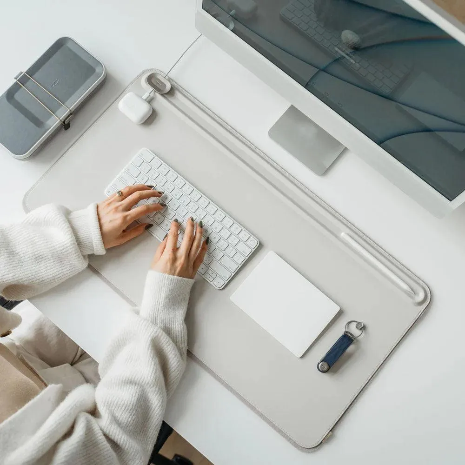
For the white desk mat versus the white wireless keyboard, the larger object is the white desk mat.
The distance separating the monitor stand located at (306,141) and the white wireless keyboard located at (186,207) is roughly twenty-six centimetres.
